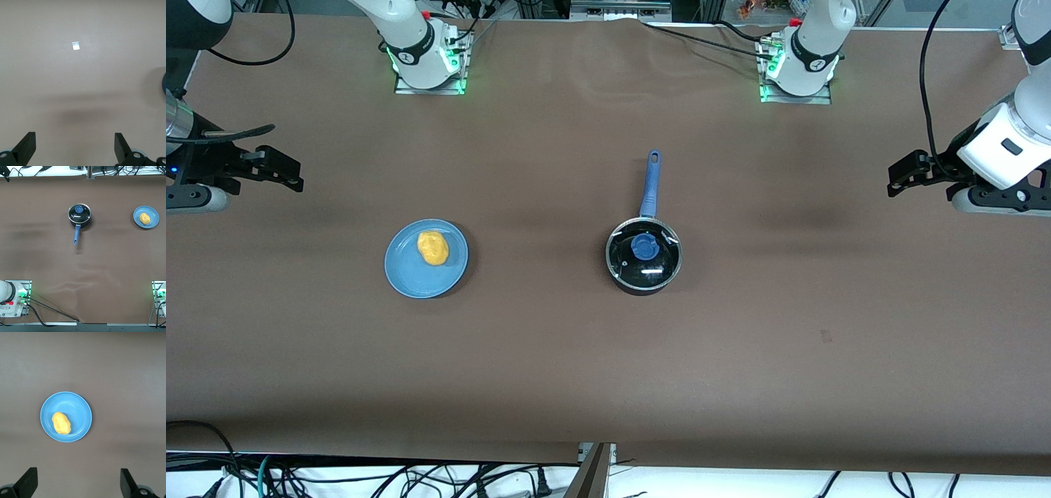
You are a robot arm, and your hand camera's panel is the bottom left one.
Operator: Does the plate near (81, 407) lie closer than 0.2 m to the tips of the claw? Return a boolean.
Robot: False
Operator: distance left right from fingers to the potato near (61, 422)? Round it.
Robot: Roughly 9 cm left for the potato near (61, 422).
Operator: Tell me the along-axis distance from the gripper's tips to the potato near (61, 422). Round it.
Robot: Still 35 cm.
